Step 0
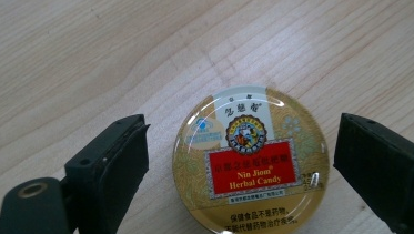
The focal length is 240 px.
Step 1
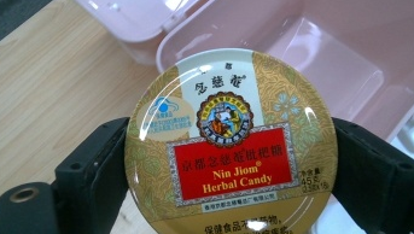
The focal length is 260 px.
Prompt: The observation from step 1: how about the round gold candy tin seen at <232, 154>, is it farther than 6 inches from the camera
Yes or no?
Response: No.

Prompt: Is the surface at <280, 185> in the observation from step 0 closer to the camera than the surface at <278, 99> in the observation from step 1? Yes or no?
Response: No.

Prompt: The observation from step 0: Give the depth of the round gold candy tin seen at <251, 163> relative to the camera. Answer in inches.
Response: 4.2

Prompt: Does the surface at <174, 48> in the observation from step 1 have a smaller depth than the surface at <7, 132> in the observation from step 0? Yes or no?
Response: No.

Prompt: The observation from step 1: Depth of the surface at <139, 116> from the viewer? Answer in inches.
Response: 3.2

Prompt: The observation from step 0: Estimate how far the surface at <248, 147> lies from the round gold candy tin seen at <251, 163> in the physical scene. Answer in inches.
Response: 0.3

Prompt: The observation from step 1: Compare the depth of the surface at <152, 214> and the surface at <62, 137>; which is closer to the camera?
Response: surface at <152, 214>

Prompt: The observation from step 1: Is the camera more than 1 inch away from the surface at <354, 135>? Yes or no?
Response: Yes.

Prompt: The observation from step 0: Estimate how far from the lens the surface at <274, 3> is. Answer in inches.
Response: 5.7

